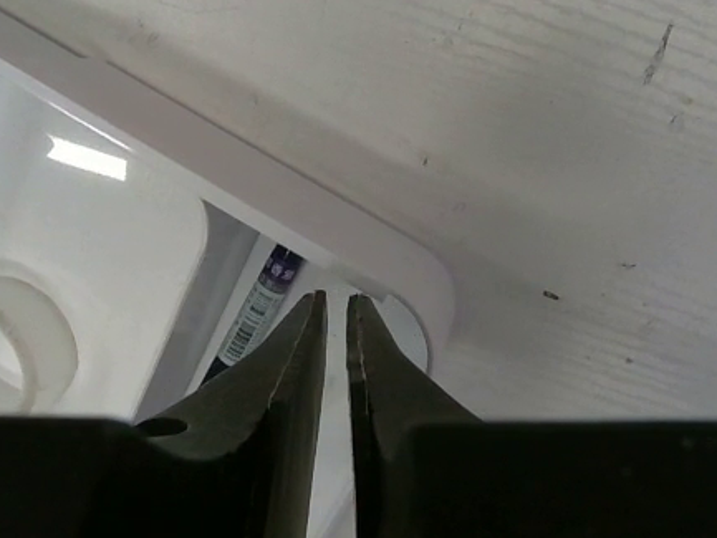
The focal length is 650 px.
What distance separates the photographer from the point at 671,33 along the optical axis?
0.156 m

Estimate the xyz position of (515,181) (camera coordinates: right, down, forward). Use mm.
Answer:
(43, -24, 176)

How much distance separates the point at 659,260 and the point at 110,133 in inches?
5.72

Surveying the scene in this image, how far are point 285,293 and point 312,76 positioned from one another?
65 mm

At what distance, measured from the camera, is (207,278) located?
0.176 meters

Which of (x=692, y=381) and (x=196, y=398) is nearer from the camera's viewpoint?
(x=196, y=398)

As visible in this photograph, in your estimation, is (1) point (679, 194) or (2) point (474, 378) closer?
(1) point (679, 194)

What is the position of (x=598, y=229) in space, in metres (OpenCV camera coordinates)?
(0.065, -0.011, 0.174)

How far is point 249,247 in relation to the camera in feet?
0.642

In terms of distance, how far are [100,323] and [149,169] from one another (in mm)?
59

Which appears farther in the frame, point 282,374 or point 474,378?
point 474,378

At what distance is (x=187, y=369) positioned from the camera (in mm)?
207

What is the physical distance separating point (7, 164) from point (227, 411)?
175mm

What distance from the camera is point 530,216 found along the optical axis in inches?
7.00

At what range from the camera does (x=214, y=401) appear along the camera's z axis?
87 mm

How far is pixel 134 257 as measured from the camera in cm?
21.2

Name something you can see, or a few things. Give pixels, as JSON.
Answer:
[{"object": "pen", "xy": [247, 313]}]

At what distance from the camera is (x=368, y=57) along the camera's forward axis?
6.99 inches
